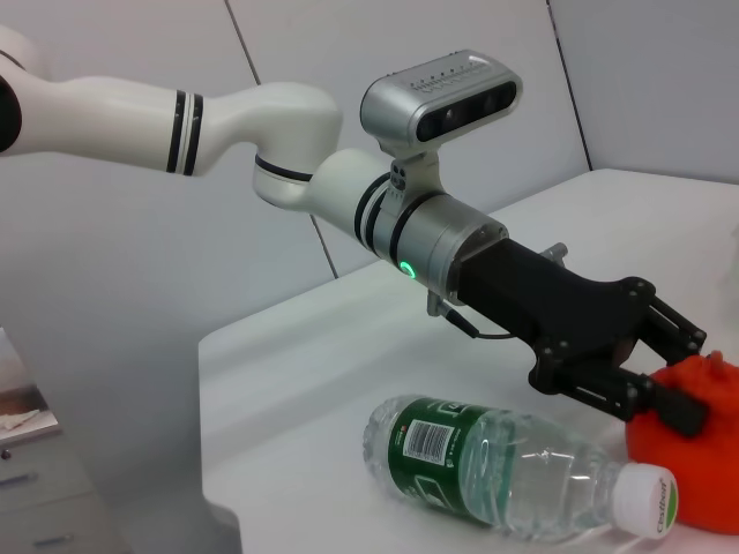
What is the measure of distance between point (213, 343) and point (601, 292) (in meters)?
0.580

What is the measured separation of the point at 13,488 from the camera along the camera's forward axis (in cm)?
140.7

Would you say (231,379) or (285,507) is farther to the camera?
(231,379)

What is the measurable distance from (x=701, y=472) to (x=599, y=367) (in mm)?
66

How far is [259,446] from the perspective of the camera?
0.577 m

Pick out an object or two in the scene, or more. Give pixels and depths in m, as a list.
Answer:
- orange [706,461]: 0.333 m

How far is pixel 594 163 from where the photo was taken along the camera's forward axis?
1.004 m

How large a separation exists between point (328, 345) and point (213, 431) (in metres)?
0.151

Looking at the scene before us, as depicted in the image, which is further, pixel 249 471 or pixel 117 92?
pixel 249 471

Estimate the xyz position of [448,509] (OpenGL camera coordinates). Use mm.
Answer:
(40, -129, -394)

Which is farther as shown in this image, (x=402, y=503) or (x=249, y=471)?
(x=249, y=471)

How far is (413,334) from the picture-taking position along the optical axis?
68.0 cm

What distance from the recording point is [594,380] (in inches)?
13.94

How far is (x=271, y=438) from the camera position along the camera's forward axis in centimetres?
58.2

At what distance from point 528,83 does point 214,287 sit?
0.502 metres

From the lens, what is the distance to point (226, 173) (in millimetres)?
866

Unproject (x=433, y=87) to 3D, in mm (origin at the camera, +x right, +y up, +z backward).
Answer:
(31, 107, -391)

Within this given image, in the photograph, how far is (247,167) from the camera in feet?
2.858
